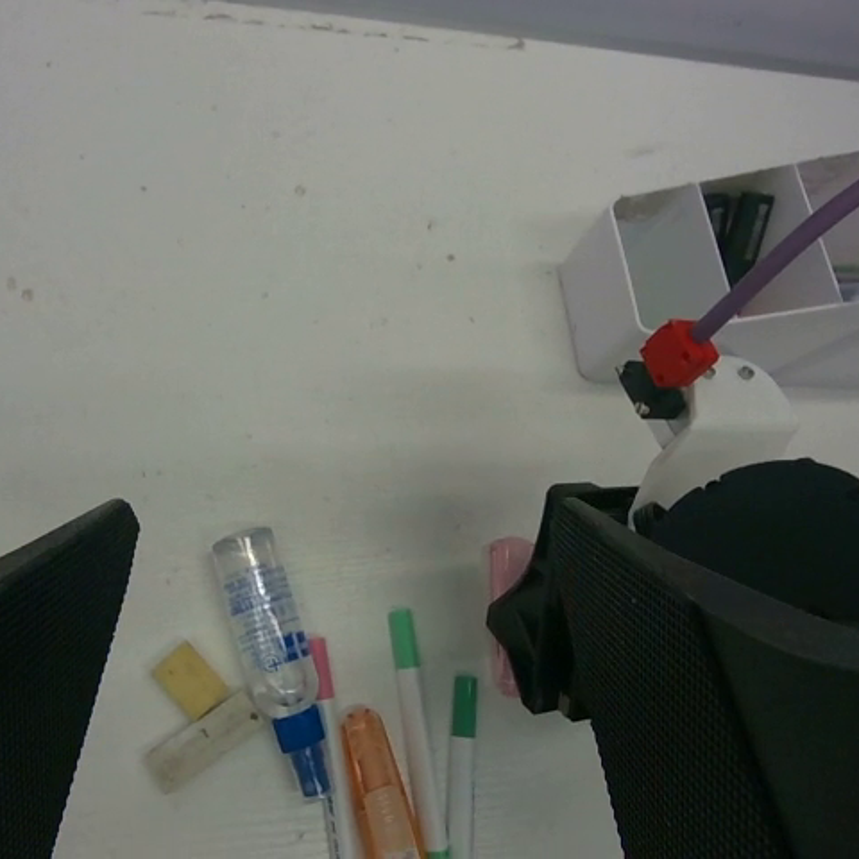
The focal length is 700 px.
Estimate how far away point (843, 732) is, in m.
0.06
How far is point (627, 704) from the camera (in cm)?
11.0
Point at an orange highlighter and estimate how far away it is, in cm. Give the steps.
Location: (389, 833)
Endpoints: (351, 792), (401, 779)
Apparent size = √((401 - 351)² + (792 - 779)²) = 52 px
Actual size ≈ 2.5 cm
Depth = focal length · actual size / apparent size = 700 · 2.5 / 52 = 33.7 cm
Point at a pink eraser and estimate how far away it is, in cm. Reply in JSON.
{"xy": [509, 555], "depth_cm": 39.2}
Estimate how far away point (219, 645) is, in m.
0.35
